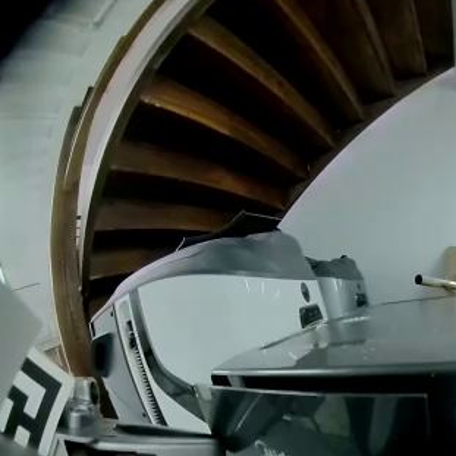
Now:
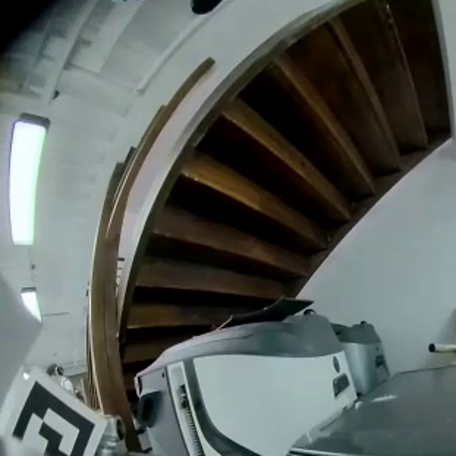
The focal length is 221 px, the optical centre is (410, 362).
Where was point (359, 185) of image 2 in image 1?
[346, 110]
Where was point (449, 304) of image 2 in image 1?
[440, 243]
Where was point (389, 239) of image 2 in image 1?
[377, 169]
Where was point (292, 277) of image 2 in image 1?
[267, 211]
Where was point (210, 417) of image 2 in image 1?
[157, 354]
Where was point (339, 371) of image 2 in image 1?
[309, 301]
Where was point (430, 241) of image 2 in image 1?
[423, 173]
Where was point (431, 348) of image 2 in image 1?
[418, 280]
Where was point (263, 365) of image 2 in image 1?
[214, 286]
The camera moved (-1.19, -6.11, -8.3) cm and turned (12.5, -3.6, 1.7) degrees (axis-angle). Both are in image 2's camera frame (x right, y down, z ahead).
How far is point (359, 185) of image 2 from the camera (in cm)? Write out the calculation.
Same point in image 1: (346, 110)
Lens distortion: too large to triangulate
Depth ~ 123.6 cm
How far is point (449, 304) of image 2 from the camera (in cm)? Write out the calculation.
Same point in image 1: (440, 243)
Lens distortion: too large to triangulate
Depth ~ 159.0 cm
